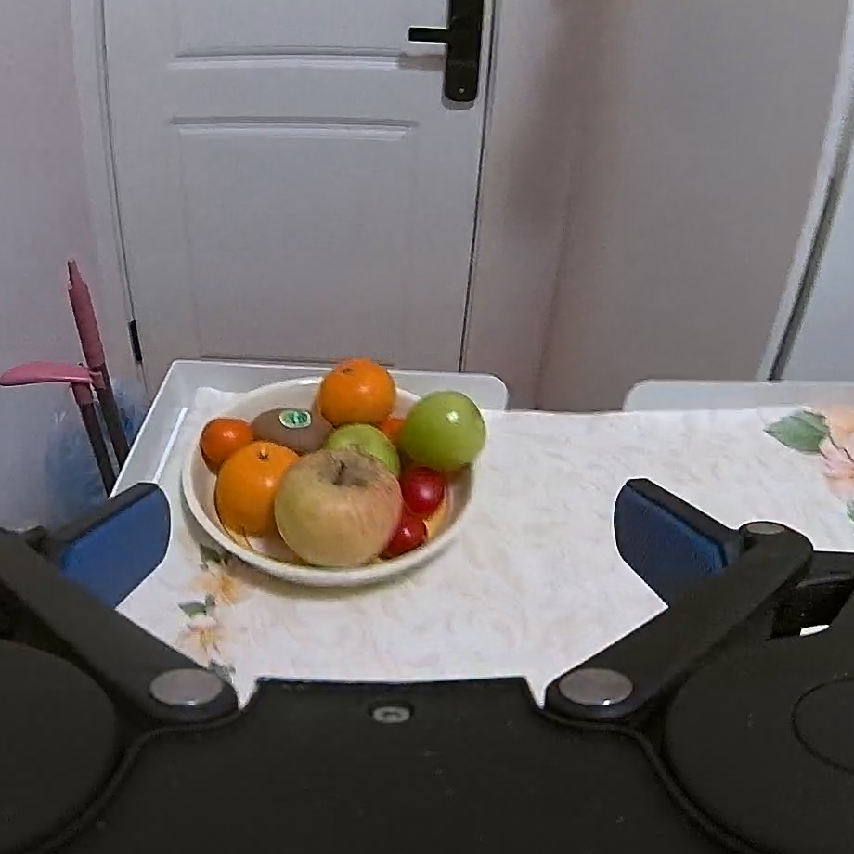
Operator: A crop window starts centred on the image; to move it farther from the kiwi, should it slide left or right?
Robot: right
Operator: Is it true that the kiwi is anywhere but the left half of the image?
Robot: no
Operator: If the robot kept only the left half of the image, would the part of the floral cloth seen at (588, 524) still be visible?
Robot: no
